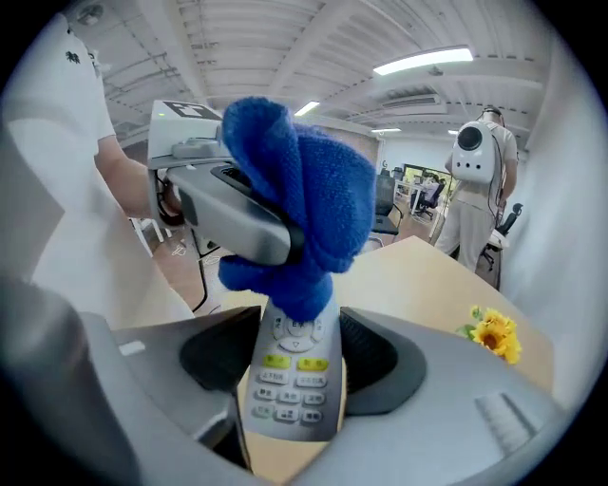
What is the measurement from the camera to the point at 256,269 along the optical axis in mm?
84

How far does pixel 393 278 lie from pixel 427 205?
12.613 feet

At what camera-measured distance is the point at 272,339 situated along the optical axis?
62mm

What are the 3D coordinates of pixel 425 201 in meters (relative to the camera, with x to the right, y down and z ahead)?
(3.088, -0.970, 2.921)

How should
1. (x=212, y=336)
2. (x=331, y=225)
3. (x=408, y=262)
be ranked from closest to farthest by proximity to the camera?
(x=212, y=336) < (x=331, y=225) < (x=408, y=262)

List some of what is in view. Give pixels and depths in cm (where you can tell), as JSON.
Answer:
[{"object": "grey remote control", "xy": [293, 385]}, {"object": "cloth", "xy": [298, 205], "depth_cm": 6.9}]

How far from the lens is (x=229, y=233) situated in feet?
0.25

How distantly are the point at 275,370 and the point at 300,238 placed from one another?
64 mm

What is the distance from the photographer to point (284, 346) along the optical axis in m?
0.06

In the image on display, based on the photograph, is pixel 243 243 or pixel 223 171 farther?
pixel 223 171

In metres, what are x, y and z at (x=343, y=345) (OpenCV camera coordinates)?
(0.021, 0.055, 0.063)

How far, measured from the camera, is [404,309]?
358 mm

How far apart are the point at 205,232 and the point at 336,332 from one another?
0.331 feet

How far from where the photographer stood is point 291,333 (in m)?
0.06

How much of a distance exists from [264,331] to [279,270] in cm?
3.6

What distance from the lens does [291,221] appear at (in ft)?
0.23

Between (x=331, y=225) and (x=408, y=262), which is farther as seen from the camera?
(x=408, y=262)

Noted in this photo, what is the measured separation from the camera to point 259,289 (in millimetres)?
96
